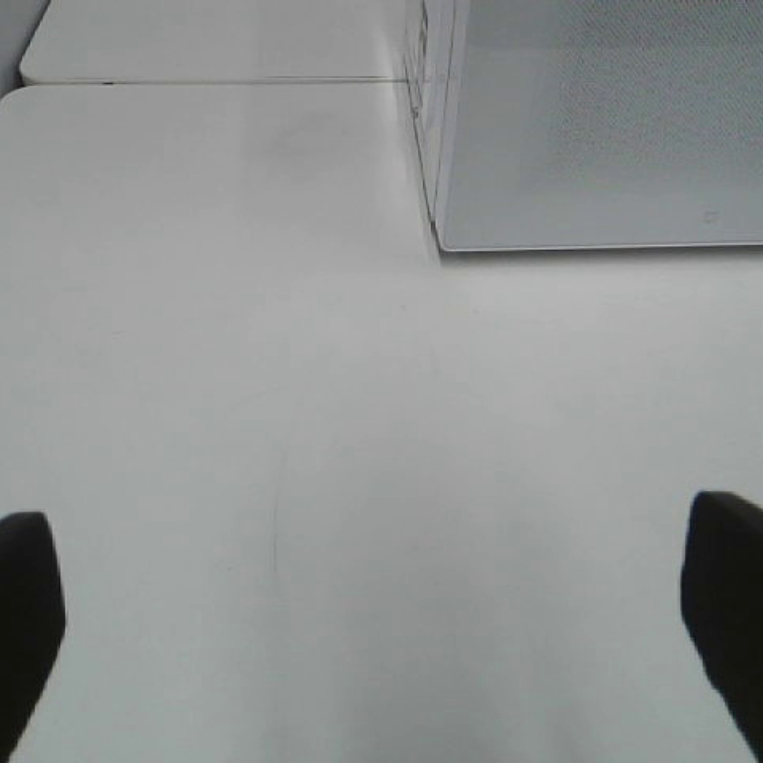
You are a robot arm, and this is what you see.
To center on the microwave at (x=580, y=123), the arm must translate right.
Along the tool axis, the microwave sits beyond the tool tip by 37 centimeters.
